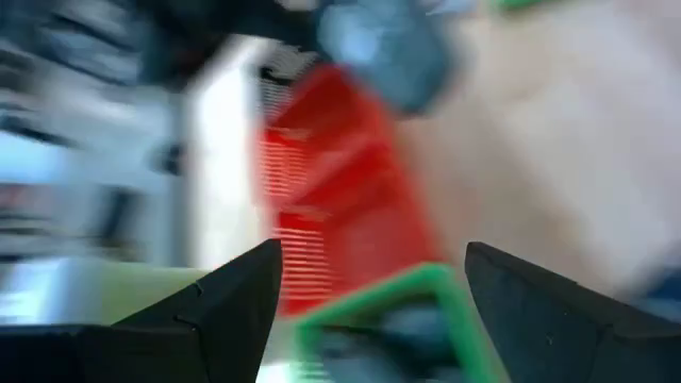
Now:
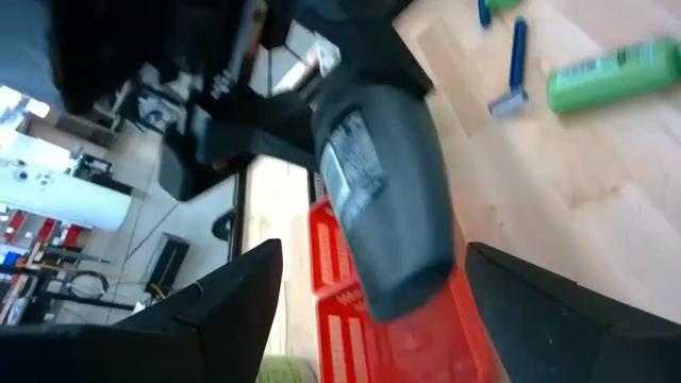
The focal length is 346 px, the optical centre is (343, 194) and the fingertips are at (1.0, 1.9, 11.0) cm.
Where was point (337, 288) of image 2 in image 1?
[294, 200]
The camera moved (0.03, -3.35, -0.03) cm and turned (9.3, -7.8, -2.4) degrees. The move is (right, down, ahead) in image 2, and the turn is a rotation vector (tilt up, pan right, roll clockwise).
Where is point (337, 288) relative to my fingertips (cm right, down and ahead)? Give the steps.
In image 1: (294, 200)
Lens distortion: small
Corrected for the turn = (294, 200) rotated by (-9.3, 7.8, 2.4) degrees = (340, 255)
Parallax in y = 255 - 288 = -33 px
Pixels from centre = 255 - 194 = 61 px
Depth = (focal length × move down - pixels from centre × move ahead) / parallax = (346 × (-3.35) - 61 × (-0.03)) / (-33) = (-1159.1 - (-1.83)) / (-33) = -1157.27 / (-33) = 35.1 cm
Right of the camera = (x - centre x) × depth / focal length = (337 - 343) × 35.1 / 346 = -0.6 cm
Down from the camera = (y - centre y) × depth / focal length = (288 - 194) × 35.1 / 346 = 9.5 cm
Offset = (right, down, depth) - fingertips = (-0.6, 9.5, 35.1) - (1.0, 1.9, 11.0) = (-1.6, 7.6, 24.1) cm
Between the fingers? no
